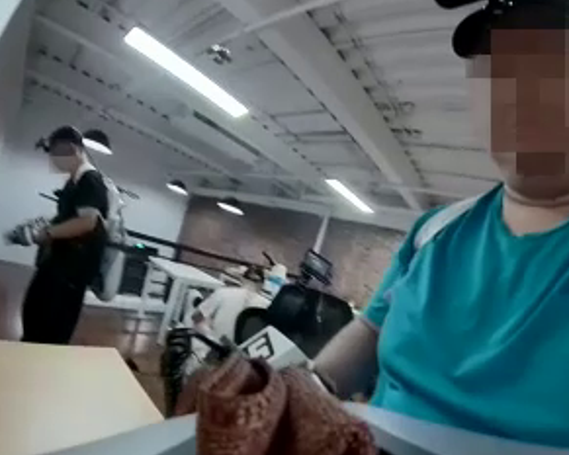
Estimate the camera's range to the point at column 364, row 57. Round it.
86 inches.

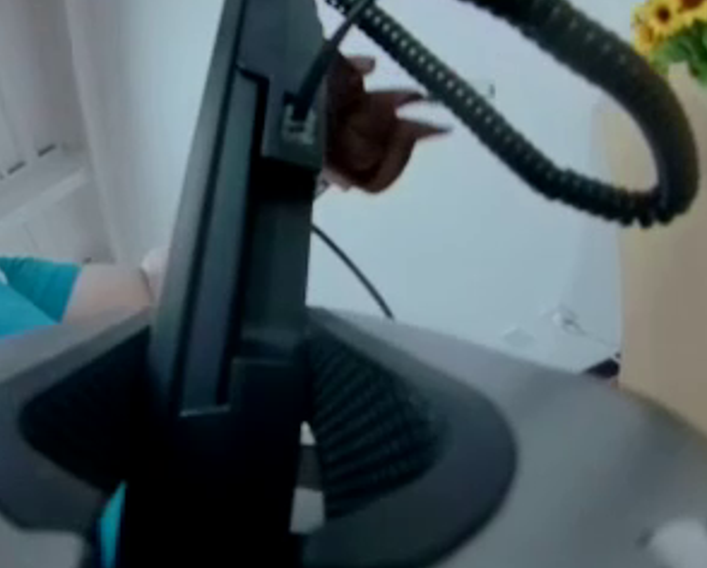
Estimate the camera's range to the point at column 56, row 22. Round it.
36 inches.

